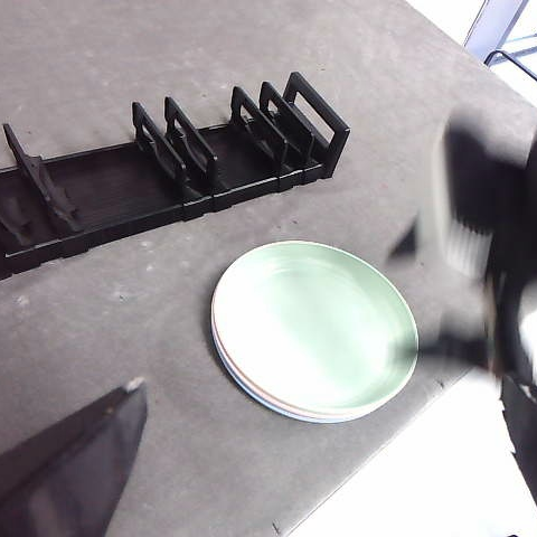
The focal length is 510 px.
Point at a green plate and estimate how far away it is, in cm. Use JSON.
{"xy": [314, 330], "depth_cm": 51.9}
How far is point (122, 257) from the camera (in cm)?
50.7
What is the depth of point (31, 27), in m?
0.68
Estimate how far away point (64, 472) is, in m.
0.09
